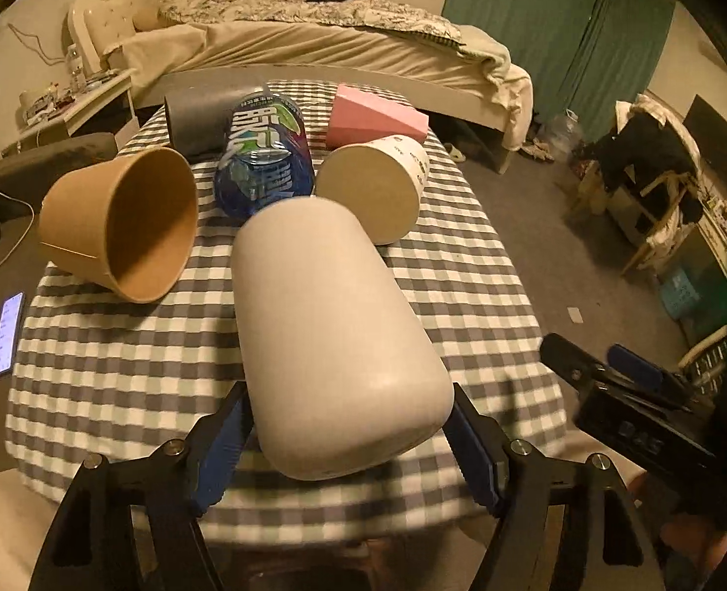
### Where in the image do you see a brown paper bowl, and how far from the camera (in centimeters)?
<120, 222>, 16.7 centimeters

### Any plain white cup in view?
yes

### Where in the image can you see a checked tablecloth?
<110, 365>

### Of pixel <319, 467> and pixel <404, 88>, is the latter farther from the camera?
yes

